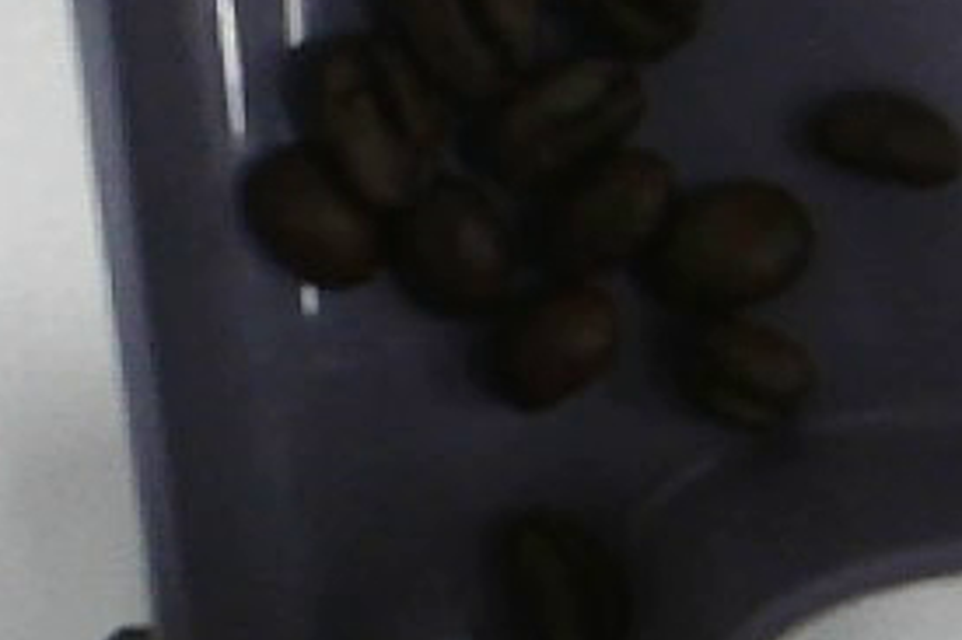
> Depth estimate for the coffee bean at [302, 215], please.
120 millimetres
